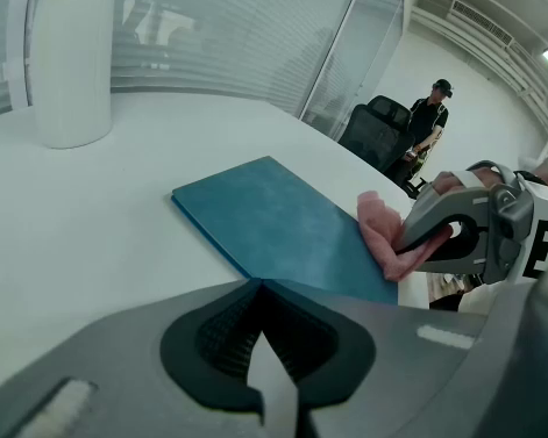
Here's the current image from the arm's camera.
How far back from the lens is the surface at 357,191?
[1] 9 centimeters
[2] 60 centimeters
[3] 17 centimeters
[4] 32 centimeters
4
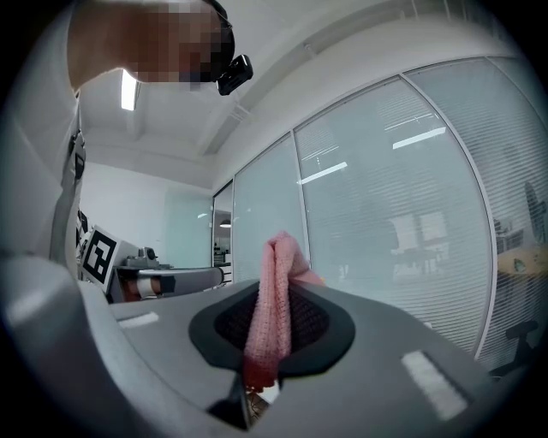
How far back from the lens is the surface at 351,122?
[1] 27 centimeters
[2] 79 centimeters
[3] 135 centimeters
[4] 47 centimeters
2
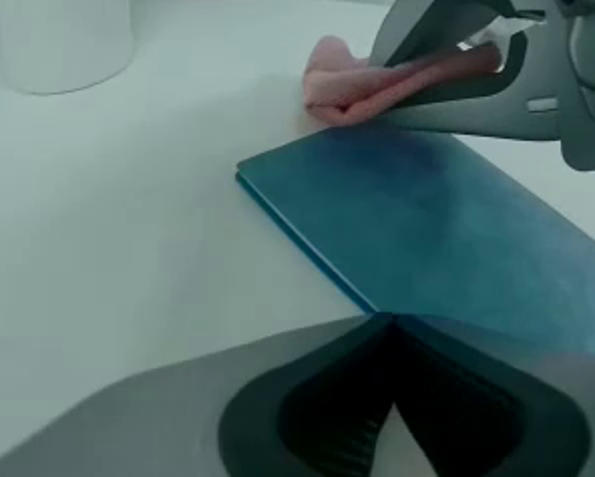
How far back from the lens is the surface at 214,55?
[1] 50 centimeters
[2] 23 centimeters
2
